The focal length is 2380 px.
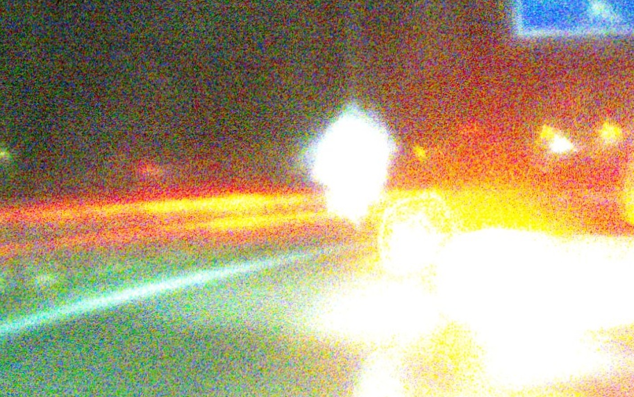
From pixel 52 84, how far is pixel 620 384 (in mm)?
35566

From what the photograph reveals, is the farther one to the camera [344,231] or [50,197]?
[344,231]

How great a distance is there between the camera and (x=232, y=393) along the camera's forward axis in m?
16.3

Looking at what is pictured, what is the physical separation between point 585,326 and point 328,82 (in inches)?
1871

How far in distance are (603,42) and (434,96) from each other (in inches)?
180

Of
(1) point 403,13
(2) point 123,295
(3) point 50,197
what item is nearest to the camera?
(2) point 123,295

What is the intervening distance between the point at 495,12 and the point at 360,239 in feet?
22.3

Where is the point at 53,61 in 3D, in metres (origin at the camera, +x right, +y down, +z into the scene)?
(-5.47, -2.82, 49.14)

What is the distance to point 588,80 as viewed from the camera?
61077 mm

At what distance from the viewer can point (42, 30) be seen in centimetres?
4046

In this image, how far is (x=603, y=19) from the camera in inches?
2398

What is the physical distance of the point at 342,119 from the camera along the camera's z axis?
6206cm

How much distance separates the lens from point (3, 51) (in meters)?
44.6

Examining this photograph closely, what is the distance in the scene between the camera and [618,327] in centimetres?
1483

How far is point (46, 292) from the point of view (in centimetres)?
2734

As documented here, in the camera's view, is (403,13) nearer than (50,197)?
No

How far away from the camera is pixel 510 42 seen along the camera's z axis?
61.3m

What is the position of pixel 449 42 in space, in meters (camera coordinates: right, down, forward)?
(3.43, -4.00, 61.80)

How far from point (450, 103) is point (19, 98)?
16.0 meters

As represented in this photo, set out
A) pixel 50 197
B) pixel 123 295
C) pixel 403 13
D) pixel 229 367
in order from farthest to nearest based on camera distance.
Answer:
pixel 403 13 → pixel 50 197 → pixel 123 295 → pixel 229 367

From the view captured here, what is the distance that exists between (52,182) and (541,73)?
17028mm

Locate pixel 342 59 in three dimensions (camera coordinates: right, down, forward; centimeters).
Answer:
(66, -359, 6195)
